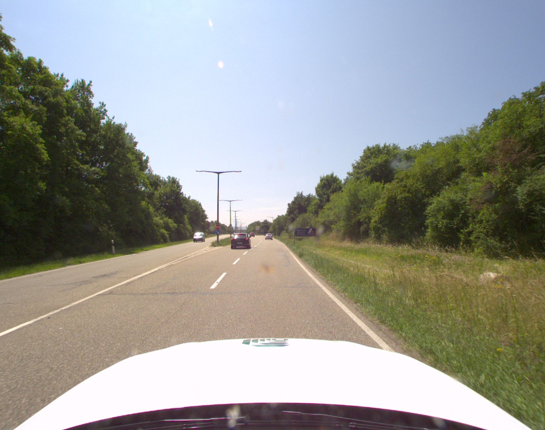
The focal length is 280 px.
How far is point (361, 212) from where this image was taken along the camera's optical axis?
114 feet

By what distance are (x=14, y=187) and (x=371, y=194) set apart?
31.6m

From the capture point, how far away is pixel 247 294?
684 cm

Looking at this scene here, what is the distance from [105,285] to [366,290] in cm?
757

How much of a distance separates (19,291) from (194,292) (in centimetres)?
524

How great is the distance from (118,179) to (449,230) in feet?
95.6

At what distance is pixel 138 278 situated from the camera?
963 centimetres

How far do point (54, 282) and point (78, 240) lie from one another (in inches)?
661

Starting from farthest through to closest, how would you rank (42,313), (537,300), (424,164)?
(424,164), (42,313), (537,300)

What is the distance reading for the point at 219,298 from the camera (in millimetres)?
6334

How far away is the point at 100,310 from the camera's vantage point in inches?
217

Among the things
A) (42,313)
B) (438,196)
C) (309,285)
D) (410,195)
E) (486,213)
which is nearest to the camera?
(42,313)

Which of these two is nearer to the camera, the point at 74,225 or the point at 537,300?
the point at 537,300

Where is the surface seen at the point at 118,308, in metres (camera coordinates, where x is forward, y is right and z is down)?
(5.54, -3.17, 1.90)

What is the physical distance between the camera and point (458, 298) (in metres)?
5.14

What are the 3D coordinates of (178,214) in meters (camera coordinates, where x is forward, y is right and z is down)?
(61.91, -21.06, -0.06)

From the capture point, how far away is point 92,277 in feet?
33.2

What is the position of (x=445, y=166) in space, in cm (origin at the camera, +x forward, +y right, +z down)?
(2383, 1394, -385)

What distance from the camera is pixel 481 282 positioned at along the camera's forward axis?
16.0ft

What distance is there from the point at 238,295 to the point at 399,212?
77.5 ft

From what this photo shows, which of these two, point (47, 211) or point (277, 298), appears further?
point (47, 211)

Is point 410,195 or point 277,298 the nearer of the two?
point 277,298

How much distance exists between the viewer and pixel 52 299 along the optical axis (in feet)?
21.8
